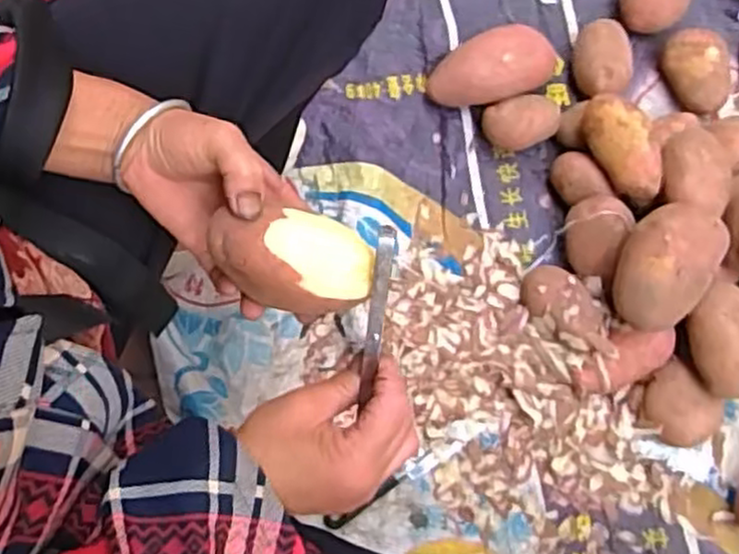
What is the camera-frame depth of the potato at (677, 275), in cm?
72.7
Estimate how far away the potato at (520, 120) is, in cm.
82.5
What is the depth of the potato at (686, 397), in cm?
74.8
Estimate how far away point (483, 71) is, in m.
0.803
